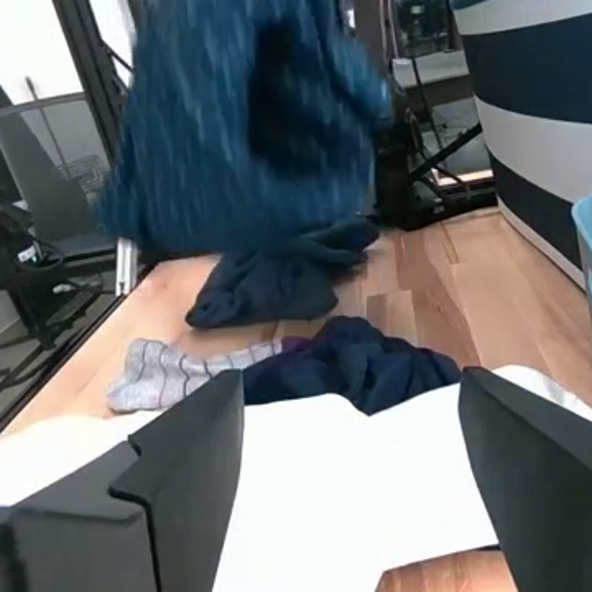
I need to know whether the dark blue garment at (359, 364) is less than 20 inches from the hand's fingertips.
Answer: Yes.
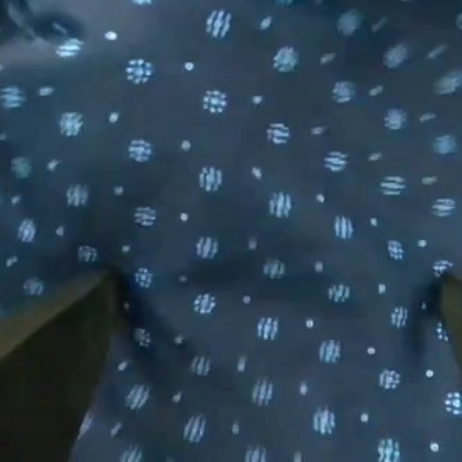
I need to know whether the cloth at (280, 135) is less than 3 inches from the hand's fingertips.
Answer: Yes.
